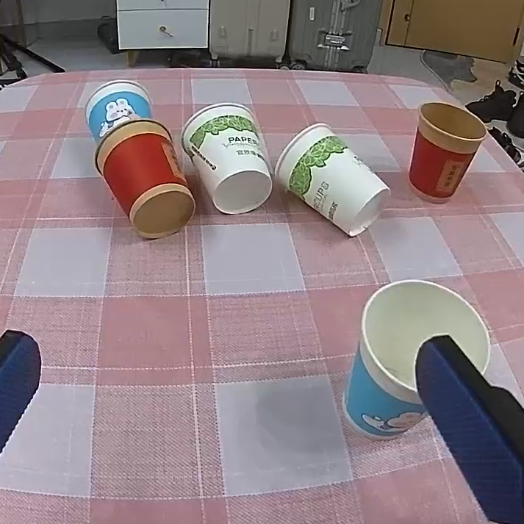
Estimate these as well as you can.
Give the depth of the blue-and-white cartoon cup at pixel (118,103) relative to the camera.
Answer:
42.6 cm or so.
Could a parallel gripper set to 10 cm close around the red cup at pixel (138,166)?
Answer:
yes
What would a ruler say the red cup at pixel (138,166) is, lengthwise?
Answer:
About 10.1 cm, I think.
